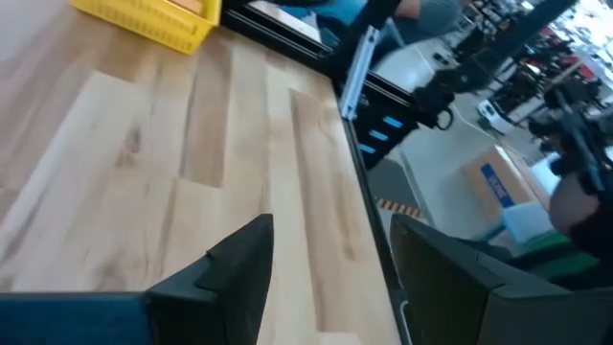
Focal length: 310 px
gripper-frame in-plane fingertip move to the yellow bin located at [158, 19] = left: 177 millimetres, then up: 101 millimetres
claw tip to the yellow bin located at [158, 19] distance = 345 millimetres
